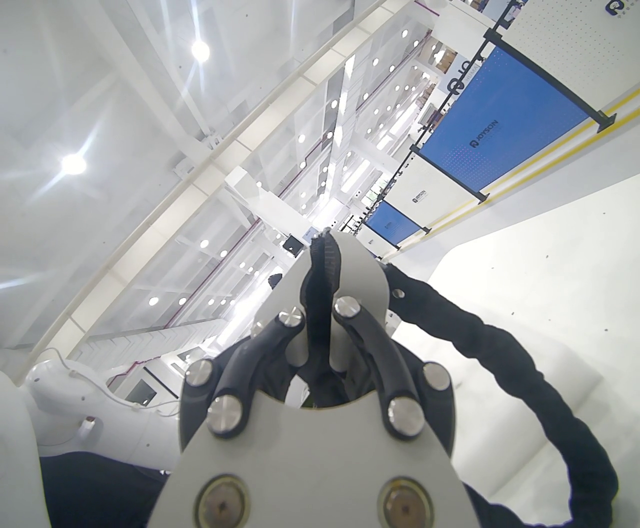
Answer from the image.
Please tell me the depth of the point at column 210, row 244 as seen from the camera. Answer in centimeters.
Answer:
I'd estimate 592.3 centimeters.
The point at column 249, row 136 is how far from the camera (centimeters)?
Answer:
The camera is 446.8 centimeters from the point at column 249, row 136.
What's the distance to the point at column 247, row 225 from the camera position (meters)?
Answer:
Close to 6.566 meters.
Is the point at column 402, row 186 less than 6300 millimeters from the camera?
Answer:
yes
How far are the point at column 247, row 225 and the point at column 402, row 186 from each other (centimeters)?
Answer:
Looks like 440.3 centimeters.
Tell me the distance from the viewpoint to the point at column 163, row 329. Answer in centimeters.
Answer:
It's about 628.9 centimeters away.
